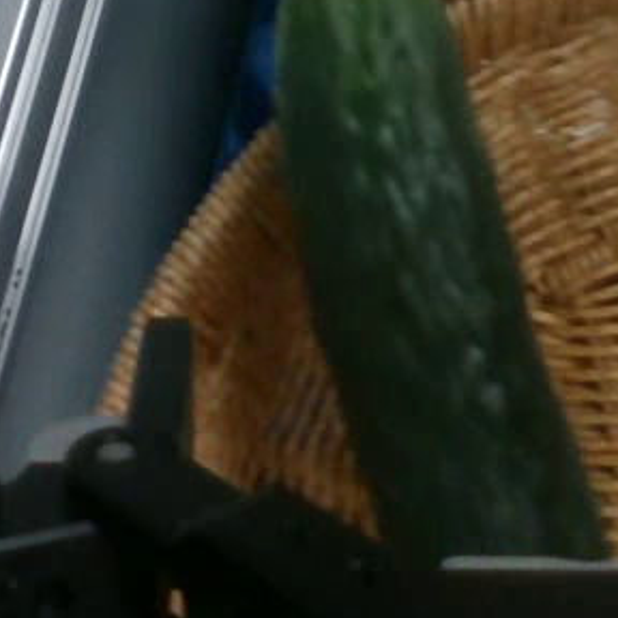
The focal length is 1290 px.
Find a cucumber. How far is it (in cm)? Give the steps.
Location: (468, 458)
Opposite edges: (308, 279), (503, 220)
Span in pixels = sqrt((503 - 308)^2 + (279 - 220)^2) = 204 px
Real span ≈ 3.6 cm
Depth = focal length * real span / span in pixels = 1290 * 3.6 / 204 = 22.8 cm
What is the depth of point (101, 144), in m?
0.580
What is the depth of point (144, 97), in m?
0.617
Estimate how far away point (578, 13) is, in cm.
26.4
